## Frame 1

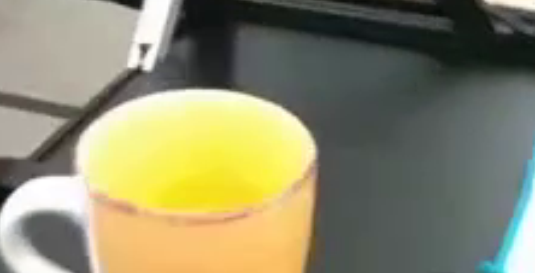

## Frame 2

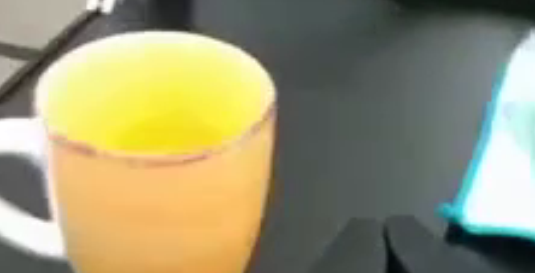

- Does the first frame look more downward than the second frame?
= no
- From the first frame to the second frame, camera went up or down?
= down
